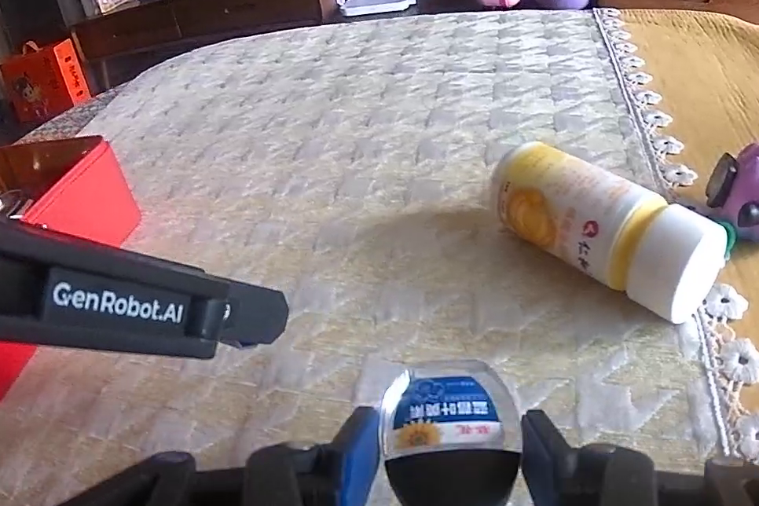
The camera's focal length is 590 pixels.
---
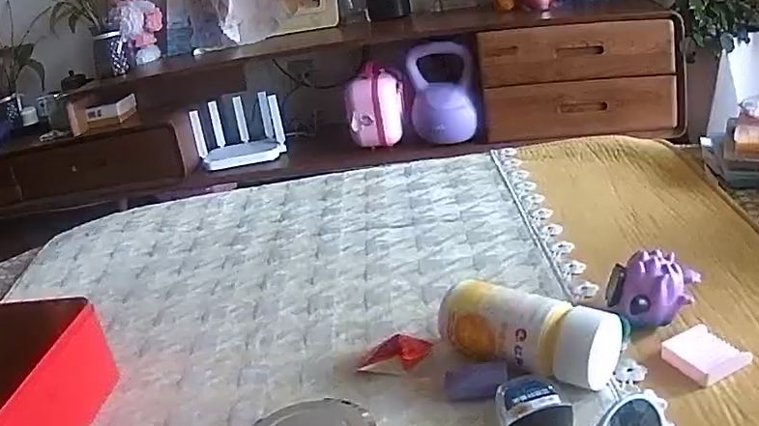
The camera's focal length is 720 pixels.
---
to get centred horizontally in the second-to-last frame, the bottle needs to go left.
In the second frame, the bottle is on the right.
